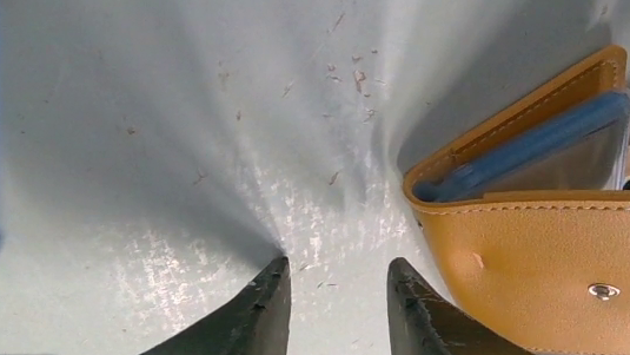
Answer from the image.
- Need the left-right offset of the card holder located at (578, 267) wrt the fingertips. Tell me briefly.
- 6.5 cm right or so.
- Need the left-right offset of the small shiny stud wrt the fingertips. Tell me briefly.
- 7.3 cm right or so.
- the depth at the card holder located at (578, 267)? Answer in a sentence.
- That's 13.5 cm.
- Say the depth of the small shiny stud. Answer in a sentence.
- The camera is 13.8 cm from the small shiny stud.
